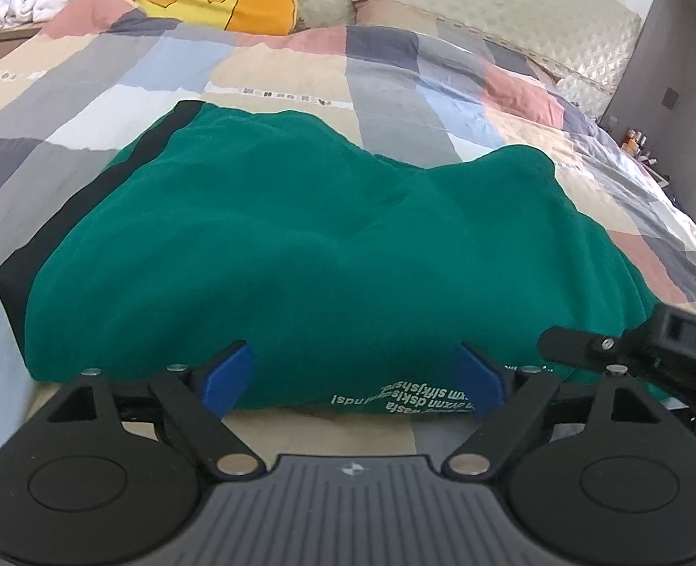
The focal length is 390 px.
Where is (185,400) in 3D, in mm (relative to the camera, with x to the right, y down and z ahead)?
(-37, 28, 82)

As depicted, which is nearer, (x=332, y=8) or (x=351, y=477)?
(x=351, y=477)

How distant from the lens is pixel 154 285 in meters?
0.17

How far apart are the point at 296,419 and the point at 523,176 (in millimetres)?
290

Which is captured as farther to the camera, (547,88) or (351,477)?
(547,88)

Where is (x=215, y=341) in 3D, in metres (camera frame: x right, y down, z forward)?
(-0.062, 0.028, 0.175)

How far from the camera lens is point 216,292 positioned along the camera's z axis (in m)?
0.17

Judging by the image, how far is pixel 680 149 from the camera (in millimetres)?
1114

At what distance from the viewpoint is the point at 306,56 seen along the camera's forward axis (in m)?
0.68

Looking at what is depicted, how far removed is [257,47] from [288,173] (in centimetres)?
56.0

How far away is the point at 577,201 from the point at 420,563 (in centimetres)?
70.7

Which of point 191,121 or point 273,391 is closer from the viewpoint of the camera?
point 273,391

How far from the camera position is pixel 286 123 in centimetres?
32.4

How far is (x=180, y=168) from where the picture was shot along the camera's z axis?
0.24m

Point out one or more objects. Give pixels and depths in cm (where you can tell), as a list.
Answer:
- patchwork duvet (66, 101): 40.6 cm
- large green garment (312, 242)

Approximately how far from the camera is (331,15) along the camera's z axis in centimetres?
94.6

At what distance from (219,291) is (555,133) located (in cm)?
91.8

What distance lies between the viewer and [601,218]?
0.58 metres
